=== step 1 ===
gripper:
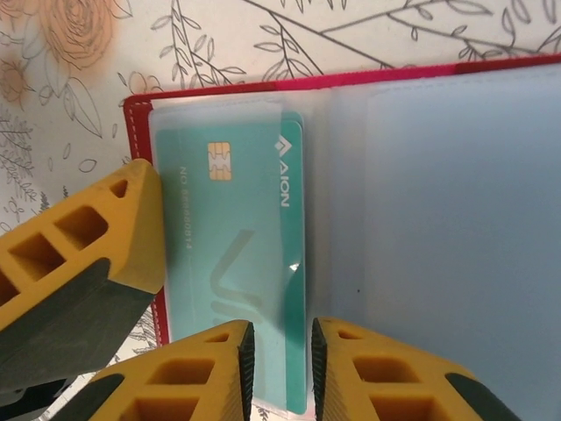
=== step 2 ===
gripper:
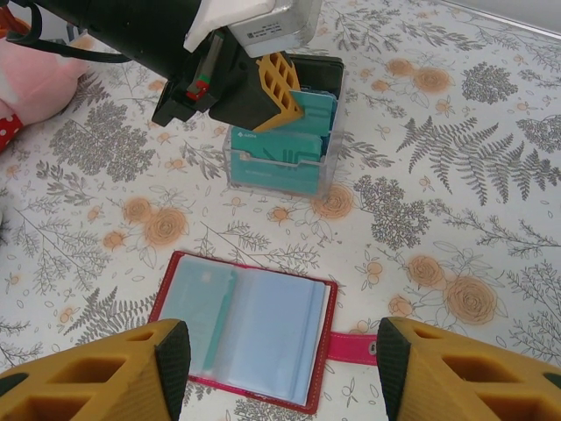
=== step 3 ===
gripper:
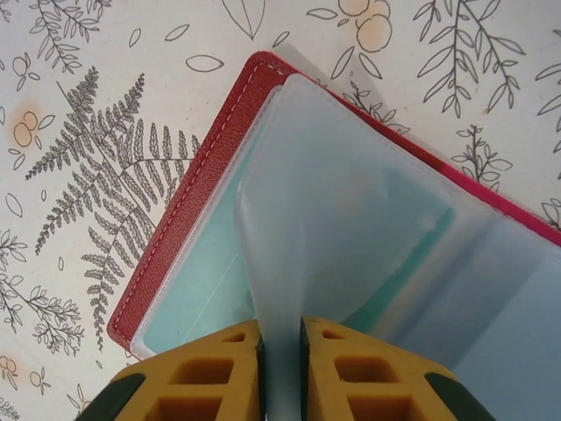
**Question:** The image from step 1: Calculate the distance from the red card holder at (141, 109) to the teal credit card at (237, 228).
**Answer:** 56 millimeters

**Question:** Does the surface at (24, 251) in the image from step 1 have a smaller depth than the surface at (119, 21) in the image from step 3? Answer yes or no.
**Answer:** yes

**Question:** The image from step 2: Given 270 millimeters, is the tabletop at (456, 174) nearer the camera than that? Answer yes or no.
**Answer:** no

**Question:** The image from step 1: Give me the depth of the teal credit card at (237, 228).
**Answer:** 104 millimeters

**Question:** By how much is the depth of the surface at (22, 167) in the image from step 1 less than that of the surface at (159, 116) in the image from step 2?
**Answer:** 64 millimeters

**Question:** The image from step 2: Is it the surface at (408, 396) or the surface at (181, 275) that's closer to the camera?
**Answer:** the surface at (408, 396)

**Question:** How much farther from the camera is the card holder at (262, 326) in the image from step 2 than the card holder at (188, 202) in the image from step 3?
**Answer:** 179 millimeters

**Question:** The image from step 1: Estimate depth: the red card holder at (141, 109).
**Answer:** 120 millimeters

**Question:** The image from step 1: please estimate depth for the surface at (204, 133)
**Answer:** 103 millimeters

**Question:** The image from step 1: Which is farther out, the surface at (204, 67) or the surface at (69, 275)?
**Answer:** the surface at (204, 67)

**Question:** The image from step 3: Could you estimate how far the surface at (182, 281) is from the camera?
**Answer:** 112 millimeters

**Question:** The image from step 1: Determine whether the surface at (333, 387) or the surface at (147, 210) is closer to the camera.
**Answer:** the surface at (333, 387)

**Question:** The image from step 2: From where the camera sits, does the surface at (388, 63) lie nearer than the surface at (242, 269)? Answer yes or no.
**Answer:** no

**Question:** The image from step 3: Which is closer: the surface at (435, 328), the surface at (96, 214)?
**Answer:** the surface at (435, 328)

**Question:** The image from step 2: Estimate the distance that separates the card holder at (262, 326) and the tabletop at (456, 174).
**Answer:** 235 millimeters

